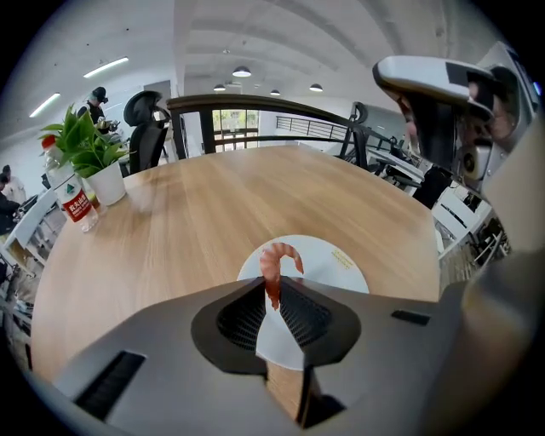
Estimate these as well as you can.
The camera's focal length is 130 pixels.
quick q: the surface at 176,232 farther from cam than the surface at 333,282? Write 1 for yes and 0 for no.
=> 1
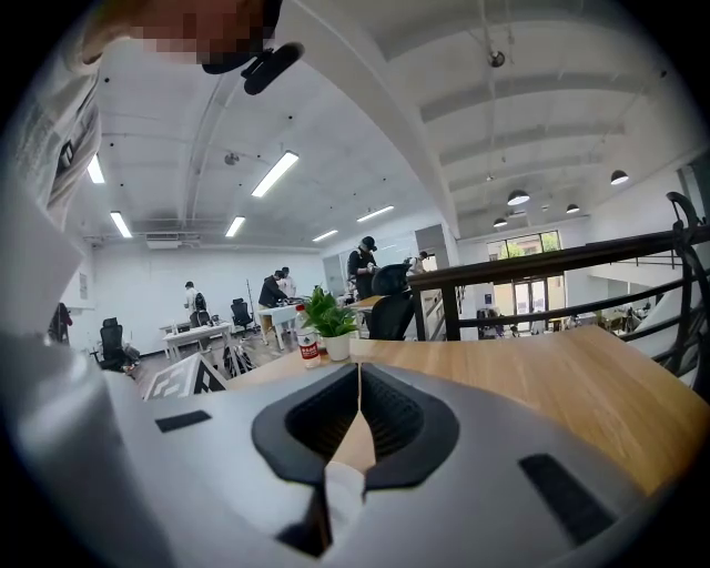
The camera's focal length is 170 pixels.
quick q: the surface at 307,199 farther from cam than the surface at 305,332? Write 1 for yes and 0 for no.
=> 1
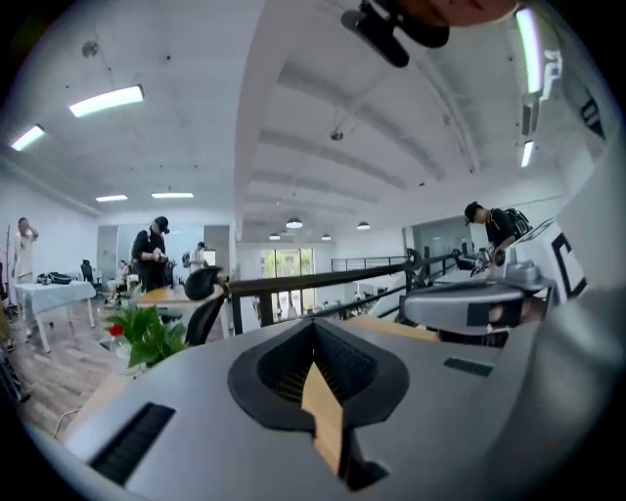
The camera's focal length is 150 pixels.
quick q: the surface at 421,221 farther from cam than the surface at 321,128? Write 1 for yes and 0 for no.
=> 1
